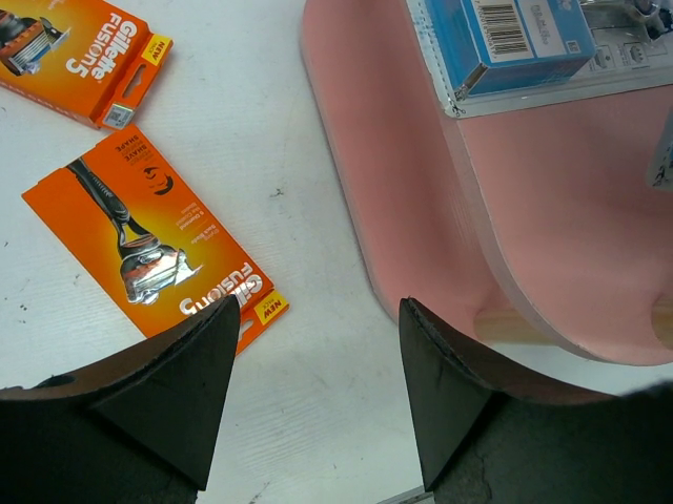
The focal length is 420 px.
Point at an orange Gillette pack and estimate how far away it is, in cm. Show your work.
Location: (129, 219)
Edges: (108, 293), (206, 207)
Size in pixels = sqrt((206 - 108)^2 + (293 - 207)^2) = 130 px
Physical size ≈ 9.8 cm
Distance from the camera = focal length * physical size / size in pixels = 420 * 9.8 / 130 = 31.7 cm
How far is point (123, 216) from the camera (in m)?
0.32
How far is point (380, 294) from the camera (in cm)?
36.4
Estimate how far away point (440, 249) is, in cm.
37.9
